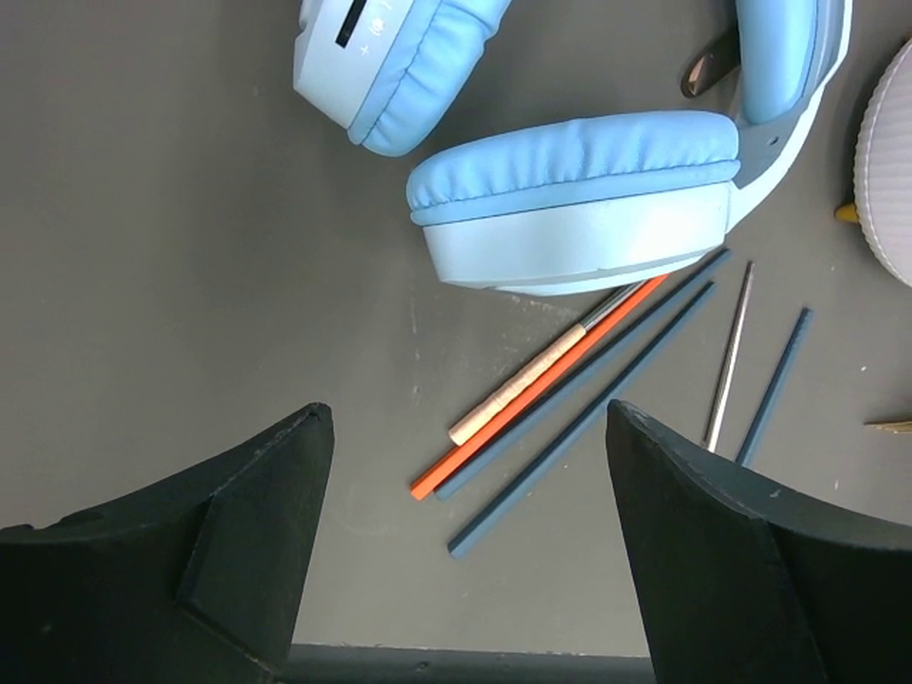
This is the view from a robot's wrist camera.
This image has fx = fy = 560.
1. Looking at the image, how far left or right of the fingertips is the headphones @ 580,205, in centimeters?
Right: 3.2 centimeters
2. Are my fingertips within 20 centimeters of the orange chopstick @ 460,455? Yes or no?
Yes
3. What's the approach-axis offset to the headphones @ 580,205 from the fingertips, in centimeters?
5.3 centimeters
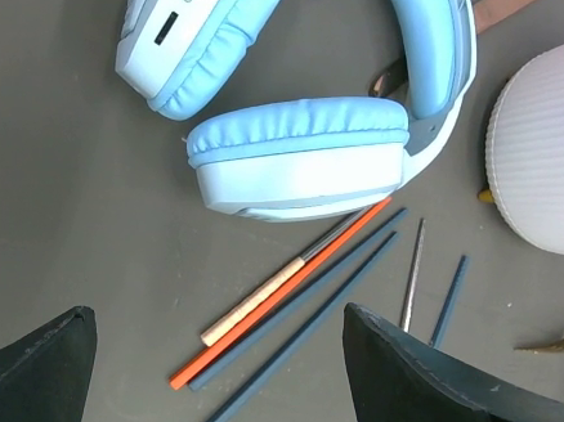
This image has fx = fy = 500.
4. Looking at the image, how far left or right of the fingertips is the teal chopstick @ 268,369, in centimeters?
Right: 3.3 centimeters
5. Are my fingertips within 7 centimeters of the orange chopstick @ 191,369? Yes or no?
No
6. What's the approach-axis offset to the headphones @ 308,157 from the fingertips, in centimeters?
9.3 centimeters
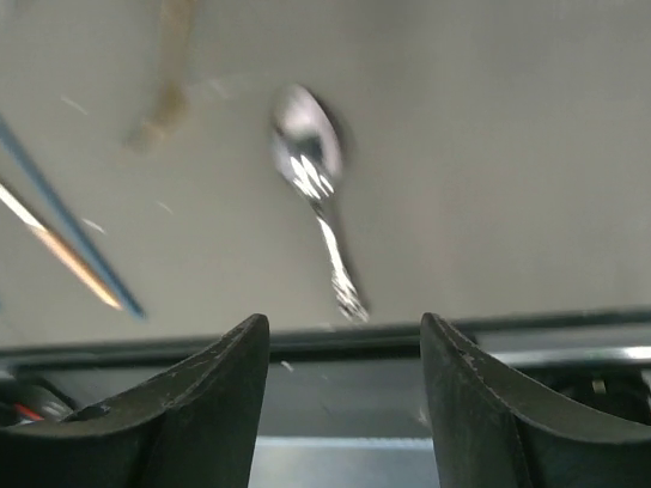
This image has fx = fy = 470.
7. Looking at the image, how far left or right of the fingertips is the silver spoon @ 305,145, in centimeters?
Left: 2.0 centimeters
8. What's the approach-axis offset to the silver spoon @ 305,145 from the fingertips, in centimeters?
11.1 centimeters
